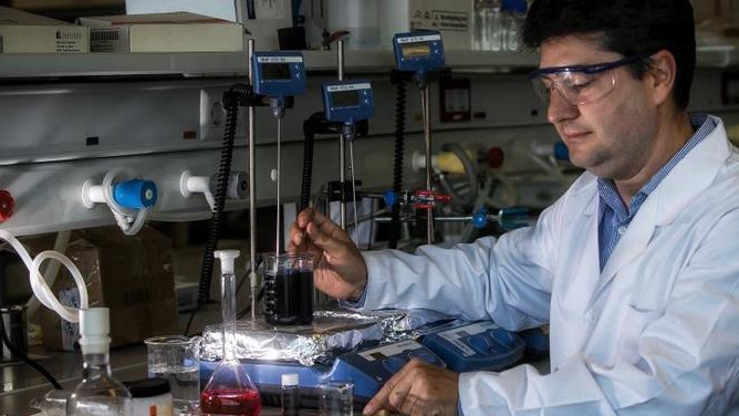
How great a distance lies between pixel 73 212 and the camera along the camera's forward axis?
2213 mm

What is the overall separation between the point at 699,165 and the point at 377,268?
1.98 feet

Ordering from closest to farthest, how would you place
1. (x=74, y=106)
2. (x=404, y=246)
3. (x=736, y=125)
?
(x=74, y=106) → (x=404, y=246) → (x=736, y=125)

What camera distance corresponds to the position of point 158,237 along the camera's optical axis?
255 cm

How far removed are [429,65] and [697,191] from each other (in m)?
0.78

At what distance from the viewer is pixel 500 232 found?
2937mm

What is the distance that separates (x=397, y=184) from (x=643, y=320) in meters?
0.86

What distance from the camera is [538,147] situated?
325cm

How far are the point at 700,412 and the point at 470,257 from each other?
69cm

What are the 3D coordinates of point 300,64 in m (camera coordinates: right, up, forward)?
(-0.11, 0.23, 2.18)

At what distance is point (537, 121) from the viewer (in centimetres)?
329

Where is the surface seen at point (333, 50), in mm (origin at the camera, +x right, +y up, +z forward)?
(-65, 287, 2462)

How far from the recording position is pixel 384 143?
2.78m

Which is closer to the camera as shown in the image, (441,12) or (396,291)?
(396,291)

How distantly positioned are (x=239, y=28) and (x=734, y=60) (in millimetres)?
1951

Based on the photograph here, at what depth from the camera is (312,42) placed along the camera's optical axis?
2.63m

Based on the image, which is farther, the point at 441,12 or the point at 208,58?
the point at 441,12

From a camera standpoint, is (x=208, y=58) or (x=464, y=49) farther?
(x=464, y=49)

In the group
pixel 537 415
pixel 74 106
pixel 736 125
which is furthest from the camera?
pixel 736 125

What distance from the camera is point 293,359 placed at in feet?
6.42

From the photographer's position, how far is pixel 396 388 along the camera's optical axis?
1.82 metres

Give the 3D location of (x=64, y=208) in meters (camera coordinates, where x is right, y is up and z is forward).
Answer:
(-0.49, 0.00, 2.20)

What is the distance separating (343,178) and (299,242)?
0.33 meters
